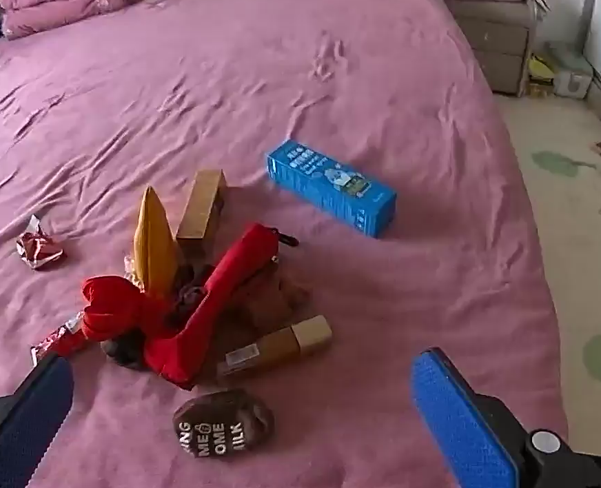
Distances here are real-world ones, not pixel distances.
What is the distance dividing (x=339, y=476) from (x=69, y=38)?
149.8 centimetres

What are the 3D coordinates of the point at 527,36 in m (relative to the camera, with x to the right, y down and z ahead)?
(0.964, -0.826, 1.408)

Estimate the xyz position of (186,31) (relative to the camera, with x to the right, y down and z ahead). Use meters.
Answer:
(-0.298, -0.584, 1.024)

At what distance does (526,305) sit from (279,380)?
11.64 inches

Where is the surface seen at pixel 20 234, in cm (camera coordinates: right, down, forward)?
(-43.6, -1.3, 55.8)

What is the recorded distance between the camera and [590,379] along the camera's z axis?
85.5 centimetres

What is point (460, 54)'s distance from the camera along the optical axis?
82.4 cm

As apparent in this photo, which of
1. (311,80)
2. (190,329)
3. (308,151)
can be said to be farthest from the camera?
(311,80)

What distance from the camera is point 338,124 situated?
26.27 inches

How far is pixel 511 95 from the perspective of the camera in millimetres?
1631

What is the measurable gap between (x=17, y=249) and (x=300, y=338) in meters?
0.456

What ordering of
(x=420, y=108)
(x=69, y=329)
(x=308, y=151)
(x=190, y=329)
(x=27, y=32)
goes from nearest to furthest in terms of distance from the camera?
(x=190, y=329) → (x=69, y=329) → (x=308, y=151) → (x=420, y=108) → (x=27, y=32)

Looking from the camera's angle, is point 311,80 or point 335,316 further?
point 311,80

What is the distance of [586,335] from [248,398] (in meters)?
1.001

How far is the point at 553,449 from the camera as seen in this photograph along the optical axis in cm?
7.2

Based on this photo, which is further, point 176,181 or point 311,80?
point 311,80

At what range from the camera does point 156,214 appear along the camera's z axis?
44.0 centimetres

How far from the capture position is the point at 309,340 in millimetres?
405

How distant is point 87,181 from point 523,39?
66.03 inches

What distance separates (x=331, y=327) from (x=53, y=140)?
66.8 cm

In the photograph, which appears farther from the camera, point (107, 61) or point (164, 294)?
point (107, 61)

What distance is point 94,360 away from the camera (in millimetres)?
420

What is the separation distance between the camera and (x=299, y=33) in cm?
93.1
